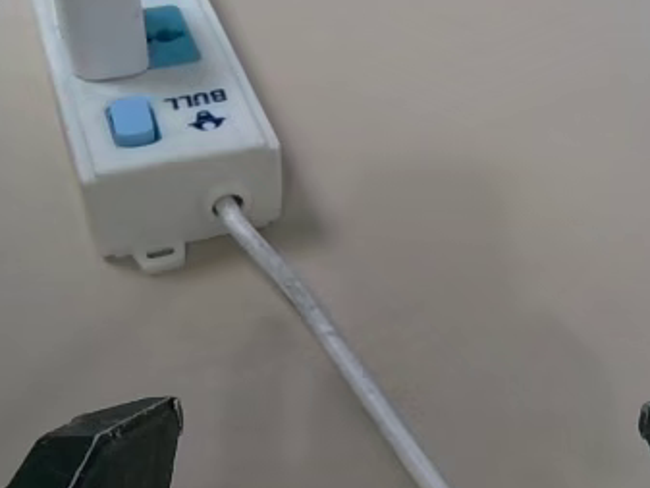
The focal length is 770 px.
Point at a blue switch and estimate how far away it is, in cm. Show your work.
Location: (134, 126)
Edge pixels: (109, 128), (155, 117)
Size in the image = sqrt((155 - 109)^2 + (128 - 117)^2) = 47 px
True size: about 1.4 cm
Distance from the camera = focal length * true size / size in the image = 770 * 1.4 / 47 = 22.9 cm
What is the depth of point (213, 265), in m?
0.247
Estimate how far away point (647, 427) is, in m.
0.109
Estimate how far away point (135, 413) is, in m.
0.088
